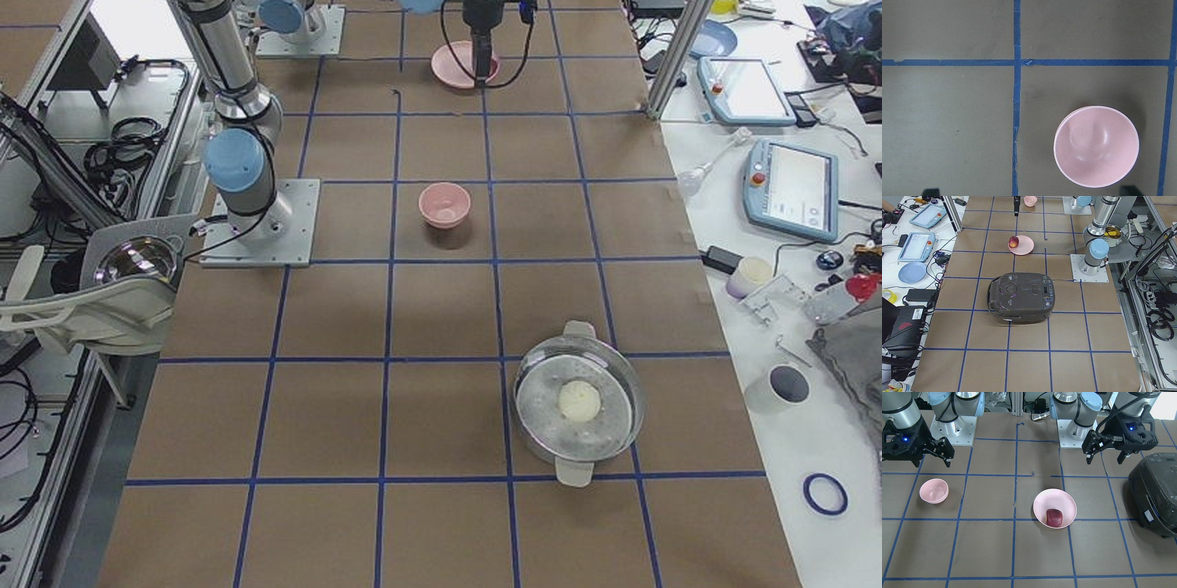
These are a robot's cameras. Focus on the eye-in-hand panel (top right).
How much left-right adjustment before the fingers are lined up with the bowl at (1097, 146) in inches?
Answer:
The left/right gap between the gripper fingers and the bowl at (1097, 146) measures 5.1 inches right.
fingertips to the bowl at (1097, 146), forward component along the tool axis only in inches?
Answer:
The forward offset of the bowl at (1097, 146) from the gripper's fingertips along the gripper's pointing direction is 11.9 inches.
